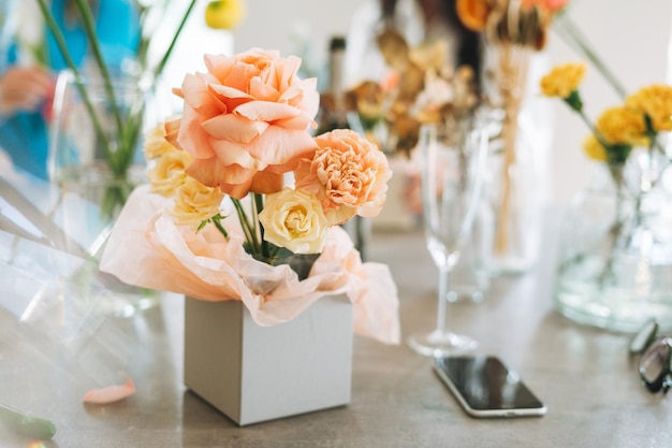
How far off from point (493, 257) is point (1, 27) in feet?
5.11

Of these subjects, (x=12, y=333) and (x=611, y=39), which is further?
(x=611, y=39)

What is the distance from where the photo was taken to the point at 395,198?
5.05 feet

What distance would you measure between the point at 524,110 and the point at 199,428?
2.94ft

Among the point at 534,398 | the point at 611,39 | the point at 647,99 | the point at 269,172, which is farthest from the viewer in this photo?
the point at 611,39

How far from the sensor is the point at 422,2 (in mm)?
3182

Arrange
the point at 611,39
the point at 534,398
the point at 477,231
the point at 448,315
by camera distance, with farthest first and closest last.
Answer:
the point at 611,39
the point at 477,231
the point at 448,315
the point at 534,398

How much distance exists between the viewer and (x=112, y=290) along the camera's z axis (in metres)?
0.75

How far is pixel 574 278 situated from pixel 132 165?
24.5 inches

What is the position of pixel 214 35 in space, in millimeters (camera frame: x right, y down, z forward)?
(-615, -949, 3670)

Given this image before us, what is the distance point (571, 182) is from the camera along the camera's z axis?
329cm

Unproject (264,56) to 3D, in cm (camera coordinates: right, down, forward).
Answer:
(-6, -13, 56)

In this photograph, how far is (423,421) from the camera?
0.67 metres

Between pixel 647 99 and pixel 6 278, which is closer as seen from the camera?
pixel 6 278

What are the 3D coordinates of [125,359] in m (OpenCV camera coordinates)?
(-0.21, 0.14, 0.73)

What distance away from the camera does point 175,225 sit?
60cm

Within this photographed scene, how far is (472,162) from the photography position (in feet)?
2.86

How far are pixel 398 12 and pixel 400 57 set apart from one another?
1.91 meters

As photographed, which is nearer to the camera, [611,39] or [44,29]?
[44,29]

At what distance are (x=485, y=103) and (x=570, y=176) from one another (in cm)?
228

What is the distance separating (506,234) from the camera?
127 cm

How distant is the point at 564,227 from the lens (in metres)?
1.07

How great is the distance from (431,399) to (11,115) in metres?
1.62
